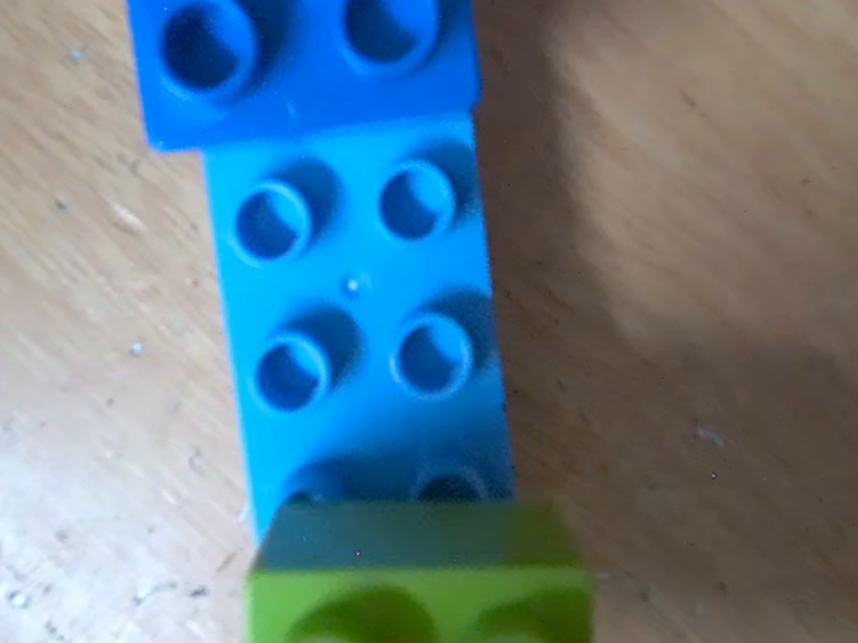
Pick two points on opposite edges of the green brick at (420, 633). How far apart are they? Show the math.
Actual span: about 2.8 cm
Edges: (246, 635), (592, 633)
Span in the image = sqrt((592 - 246)^2 + (635 - 633)^2) = 346 px
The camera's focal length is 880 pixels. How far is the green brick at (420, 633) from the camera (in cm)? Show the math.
Depth = focal length * actual span / span in the image = 880 * 2.8 / 346 = 7.1 cm
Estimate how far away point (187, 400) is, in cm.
12.4
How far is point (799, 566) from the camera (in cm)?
12.2
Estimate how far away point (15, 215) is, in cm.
12.4
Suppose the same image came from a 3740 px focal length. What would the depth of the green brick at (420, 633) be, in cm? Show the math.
Depth = focal length * actual span / span in the image = 3740 * 2.8 / 346 = 30.3 cm
